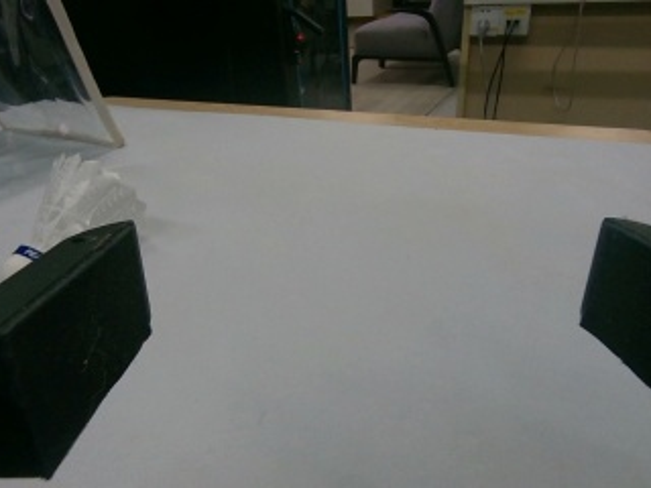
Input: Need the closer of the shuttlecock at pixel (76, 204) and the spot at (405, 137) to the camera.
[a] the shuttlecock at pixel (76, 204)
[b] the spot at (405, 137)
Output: [a]
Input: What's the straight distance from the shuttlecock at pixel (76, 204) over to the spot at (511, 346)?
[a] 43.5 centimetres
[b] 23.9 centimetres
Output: [b]
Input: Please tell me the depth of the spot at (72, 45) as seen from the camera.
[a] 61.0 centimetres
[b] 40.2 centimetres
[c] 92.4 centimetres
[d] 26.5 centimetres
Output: [b]
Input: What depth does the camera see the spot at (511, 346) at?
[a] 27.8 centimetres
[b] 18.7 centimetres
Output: [b]
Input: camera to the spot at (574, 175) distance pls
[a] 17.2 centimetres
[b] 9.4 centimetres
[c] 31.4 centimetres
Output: [c]
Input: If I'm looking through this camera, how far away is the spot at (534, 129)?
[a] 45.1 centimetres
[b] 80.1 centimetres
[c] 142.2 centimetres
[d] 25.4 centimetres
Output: [a]
